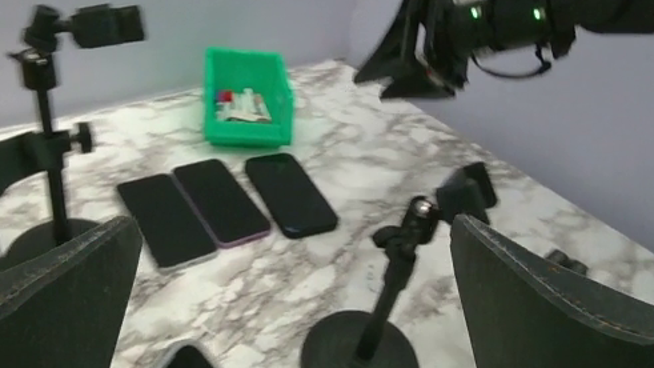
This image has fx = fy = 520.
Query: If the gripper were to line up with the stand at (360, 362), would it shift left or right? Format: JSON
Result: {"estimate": "right"}
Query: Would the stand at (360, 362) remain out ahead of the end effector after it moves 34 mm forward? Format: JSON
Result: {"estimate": true}
